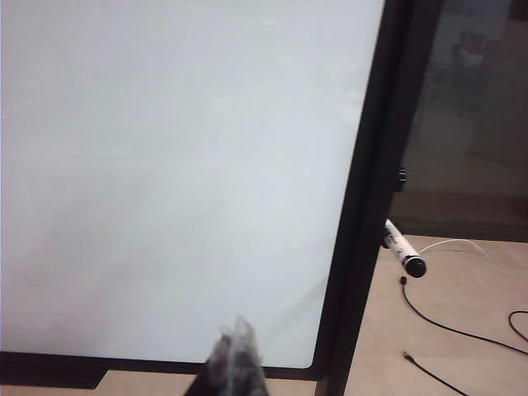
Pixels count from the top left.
depth to the pen: 0.29 m
side shift to align with the pen: right 0.11 m
